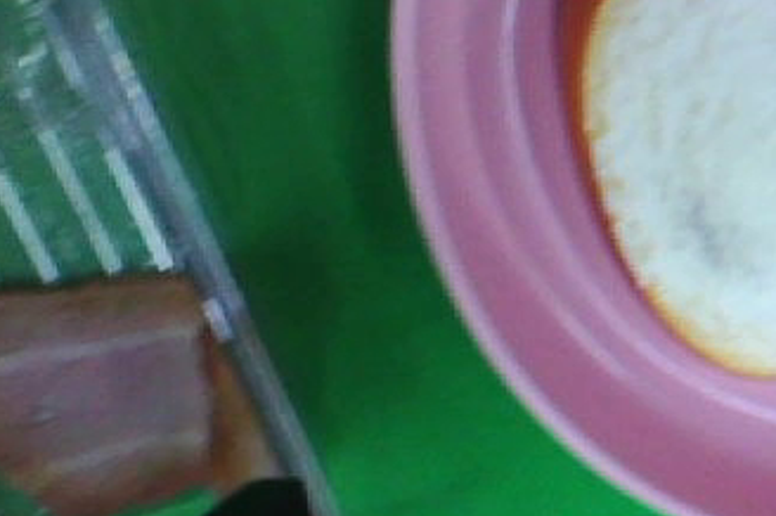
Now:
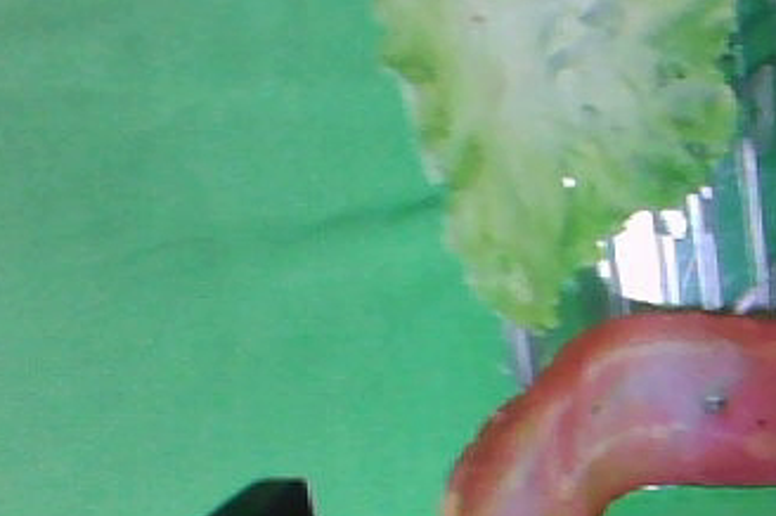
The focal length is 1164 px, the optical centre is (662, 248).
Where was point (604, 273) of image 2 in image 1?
out of view
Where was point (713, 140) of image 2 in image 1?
out of view
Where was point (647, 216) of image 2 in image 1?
out of view
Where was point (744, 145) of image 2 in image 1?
out of view
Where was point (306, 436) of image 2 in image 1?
out of view
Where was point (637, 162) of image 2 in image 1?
out of view
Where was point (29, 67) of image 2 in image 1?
out of view
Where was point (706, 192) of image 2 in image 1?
out of view
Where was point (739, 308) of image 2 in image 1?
out of view
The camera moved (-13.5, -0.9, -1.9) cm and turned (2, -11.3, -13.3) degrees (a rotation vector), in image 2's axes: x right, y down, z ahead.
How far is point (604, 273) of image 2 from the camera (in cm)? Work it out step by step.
Match in image 1: out of view, so can't triangulate
Depth by eye ≈ 26.6 cm
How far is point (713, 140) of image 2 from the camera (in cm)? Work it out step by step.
Match in image 1: out of view, so can't triangulate
Depth by eye ≈ 25.6 cm
